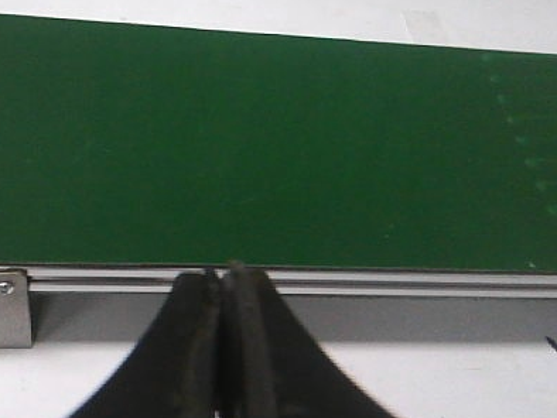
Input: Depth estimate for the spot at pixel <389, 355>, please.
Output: 365 mm
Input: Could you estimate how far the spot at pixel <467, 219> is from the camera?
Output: 335 mm
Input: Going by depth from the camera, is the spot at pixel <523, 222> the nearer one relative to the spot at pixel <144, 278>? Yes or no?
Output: no
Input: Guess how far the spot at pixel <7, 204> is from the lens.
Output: 285 mm
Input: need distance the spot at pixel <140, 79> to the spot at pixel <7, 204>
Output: 97 mm
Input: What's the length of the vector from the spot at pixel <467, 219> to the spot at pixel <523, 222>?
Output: 28 mm
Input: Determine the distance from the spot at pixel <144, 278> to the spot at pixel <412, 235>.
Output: 122 mm
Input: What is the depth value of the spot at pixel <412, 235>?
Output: 323 mm
